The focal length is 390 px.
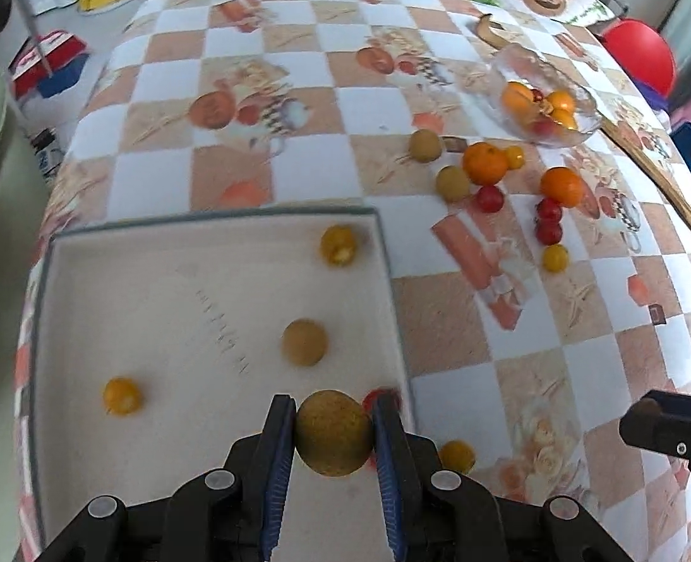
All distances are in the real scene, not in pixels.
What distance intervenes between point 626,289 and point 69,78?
167.9 centimetres

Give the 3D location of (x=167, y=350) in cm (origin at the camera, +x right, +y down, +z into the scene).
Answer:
(-10.4, 4.0, 20.8)

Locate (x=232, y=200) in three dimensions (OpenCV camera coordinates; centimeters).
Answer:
(-8.1, -5.9, 26.8)

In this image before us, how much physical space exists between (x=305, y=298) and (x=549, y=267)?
7.37 inches

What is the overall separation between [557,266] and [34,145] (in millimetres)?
1399

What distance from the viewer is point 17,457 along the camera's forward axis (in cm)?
16.7

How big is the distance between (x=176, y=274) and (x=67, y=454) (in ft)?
0.441

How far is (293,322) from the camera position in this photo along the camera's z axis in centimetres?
21.1

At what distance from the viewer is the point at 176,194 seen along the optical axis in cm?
26.3

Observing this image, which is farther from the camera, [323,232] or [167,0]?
[167,0]

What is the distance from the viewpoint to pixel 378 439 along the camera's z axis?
0.103m

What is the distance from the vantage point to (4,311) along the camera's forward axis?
19.44 inches

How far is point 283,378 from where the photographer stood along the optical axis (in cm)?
21.4

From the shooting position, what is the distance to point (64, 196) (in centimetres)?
24.3

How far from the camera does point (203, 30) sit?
14.01 inches

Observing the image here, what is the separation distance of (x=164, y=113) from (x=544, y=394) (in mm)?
376

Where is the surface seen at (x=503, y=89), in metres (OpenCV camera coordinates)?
(0.147, -0.180, 0.313)

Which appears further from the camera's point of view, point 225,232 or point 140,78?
point 140,78

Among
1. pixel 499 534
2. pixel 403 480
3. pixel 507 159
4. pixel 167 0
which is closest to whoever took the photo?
pixel 499 534

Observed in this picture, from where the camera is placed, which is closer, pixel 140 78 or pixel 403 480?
pixel 403 480

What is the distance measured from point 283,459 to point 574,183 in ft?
1.025

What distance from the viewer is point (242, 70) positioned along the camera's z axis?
0.332m

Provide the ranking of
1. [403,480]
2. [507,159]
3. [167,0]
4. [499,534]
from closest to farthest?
[499,534] → [403,480] → [507,159] → [167,0]
